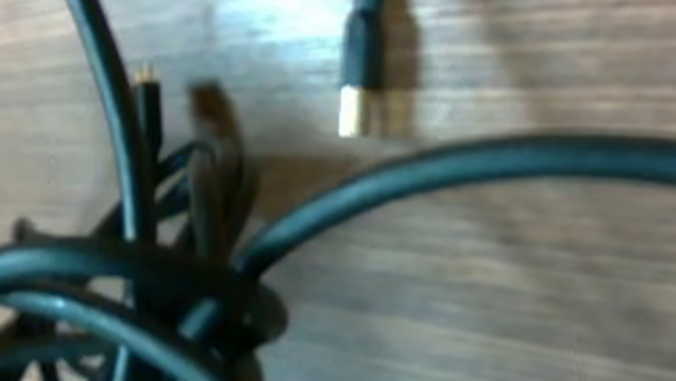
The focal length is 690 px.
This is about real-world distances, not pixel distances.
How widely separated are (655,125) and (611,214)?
22 mm

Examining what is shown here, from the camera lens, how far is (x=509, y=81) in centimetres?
17.4

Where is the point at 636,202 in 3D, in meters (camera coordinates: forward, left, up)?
(0.162, -0.069, -0.003)

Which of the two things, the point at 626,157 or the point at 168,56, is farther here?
the point at 168,56

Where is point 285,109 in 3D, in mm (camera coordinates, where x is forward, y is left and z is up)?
(207, 16, 24)

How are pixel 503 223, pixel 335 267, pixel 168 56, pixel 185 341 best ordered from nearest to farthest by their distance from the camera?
pixel 185 341, pixel 503 223, pixel 335 267, pixel 168 56

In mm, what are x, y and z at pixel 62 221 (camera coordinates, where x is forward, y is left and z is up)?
(266, 109, -12)

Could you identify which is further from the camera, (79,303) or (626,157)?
(626,157)

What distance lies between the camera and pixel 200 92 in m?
0.223

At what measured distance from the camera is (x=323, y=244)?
8.13 inches

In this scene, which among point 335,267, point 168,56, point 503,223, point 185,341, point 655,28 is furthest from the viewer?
point 168,56

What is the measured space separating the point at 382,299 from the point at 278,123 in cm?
6.1

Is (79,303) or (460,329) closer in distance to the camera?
(79,303)

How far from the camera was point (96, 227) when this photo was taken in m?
0.232

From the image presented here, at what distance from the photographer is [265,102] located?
0.211 metres

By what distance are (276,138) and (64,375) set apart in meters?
0.140

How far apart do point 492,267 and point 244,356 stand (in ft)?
0.301

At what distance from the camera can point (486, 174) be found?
173 mm

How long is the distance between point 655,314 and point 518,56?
2.73 inches

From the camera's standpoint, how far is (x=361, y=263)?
20.0 cm

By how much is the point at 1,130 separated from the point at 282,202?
142 millimetres

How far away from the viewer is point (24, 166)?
273 millimetres

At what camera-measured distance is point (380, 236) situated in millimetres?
197
